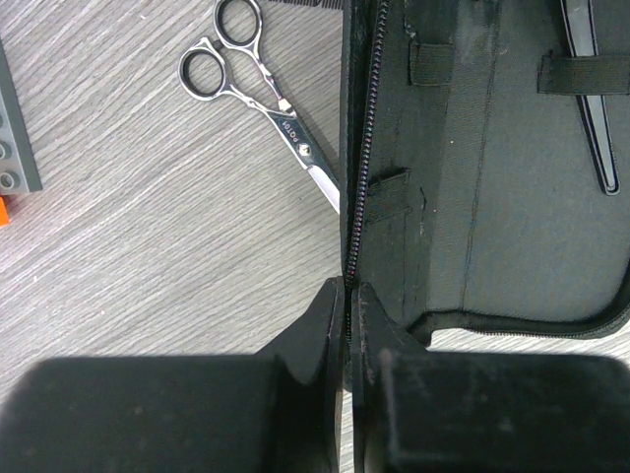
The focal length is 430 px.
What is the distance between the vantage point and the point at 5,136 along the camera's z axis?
242mm

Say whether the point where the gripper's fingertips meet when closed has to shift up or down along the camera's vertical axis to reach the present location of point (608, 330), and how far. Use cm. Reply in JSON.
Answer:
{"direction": "down", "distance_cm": 3.1}

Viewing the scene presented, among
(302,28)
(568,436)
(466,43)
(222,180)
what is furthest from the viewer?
(222,180)

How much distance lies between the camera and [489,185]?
0.20m

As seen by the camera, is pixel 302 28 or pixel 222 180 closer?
pixel 302 28

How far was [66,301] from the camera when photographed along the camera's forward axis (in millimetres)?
275

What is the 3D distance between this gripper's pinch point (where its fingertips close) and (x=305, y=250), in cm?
8.8

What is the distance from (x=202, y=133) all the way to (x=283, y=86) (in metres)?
0.05

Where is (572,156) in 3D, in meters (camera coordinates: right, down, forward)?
(0.122, -0.038, 0.190)

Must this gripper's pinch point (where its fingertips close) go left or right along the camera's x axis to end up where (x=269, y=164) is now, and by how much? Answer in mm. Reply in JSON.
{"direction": "left", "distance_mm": 34}

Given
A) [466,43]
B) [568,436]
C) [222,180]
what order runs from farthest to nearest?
[222,180], [466,43], [568,436]

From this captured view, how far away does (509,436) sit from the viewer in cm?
2.9

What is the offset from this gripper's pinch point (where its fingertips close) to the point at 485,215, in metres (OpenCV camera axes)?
(0.075, -0.029, 0.056)

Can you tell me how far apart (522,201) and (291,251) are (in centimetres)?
12.3

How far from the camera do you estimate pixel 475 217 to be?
0.677ft

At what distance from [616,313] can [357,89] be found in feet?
0.60

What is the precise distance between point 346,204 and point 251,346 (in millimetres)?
153

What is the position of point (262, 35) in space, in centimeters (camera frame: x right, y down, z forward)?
(-2.5, -9.7, 20.9)

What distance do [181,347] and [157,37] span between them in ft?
0.57

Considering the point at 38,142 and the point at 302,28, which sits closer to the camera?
the point at 302,28

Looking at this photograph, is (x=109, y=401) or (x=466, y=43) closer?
(x=109, y=401)

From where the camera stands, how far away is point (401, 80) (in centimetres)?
15.5

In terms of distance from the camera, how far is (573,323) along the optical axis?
21.3 cm

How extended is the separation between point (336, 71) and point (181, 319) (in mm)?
168

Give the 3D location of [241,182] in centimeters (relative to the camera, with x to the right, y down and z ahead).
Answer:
(-3.9, -2.9, 23.2)

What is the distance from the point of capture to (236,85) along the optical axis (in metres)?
0.22

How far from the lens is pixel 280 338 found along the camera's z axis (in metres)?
0.10
